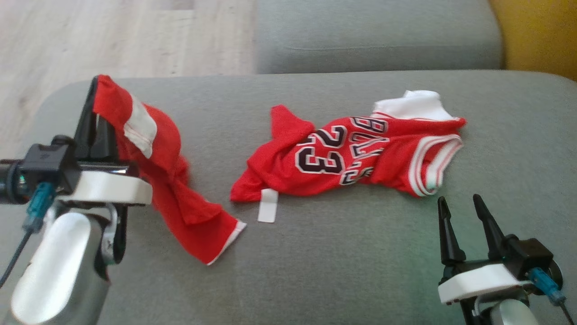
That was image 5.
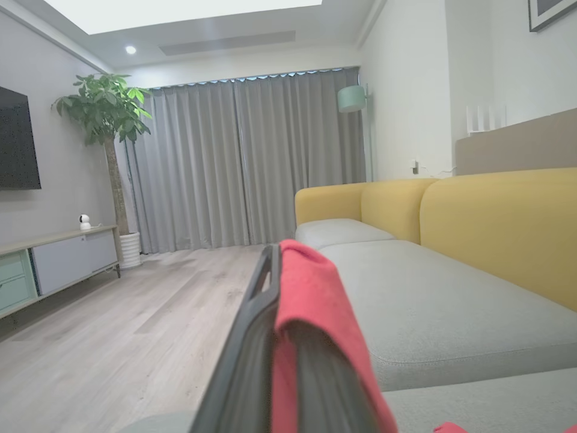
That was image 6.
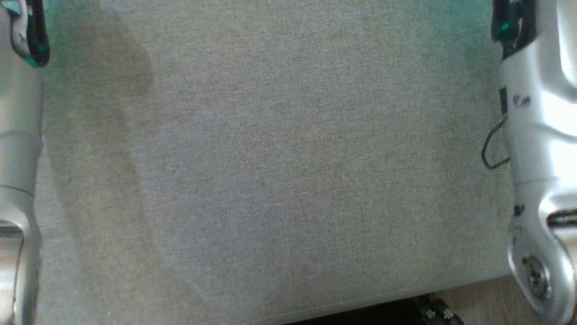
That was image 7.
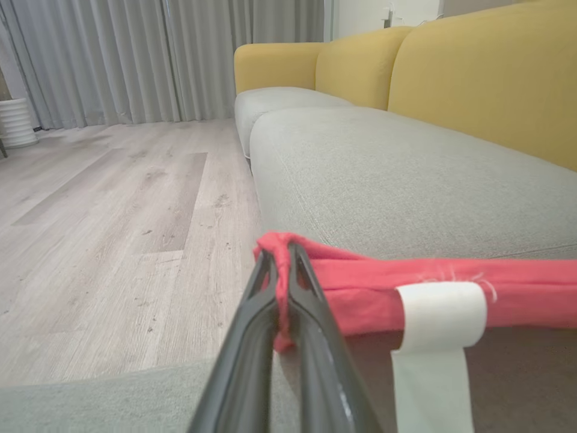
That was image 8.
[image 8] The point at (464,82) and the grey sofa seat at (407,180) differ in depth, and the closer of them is the grey sofa seat at (407,180).
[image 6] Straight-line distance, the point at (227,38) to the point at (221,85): 0.55 metres.
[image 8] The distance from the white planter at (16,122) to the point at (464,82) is 3.02 metres.
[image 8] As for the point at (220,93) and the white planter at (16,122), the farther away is the point at (220,93).
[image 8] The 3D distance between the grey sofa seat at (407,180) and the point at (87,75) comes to 3.50 metres.
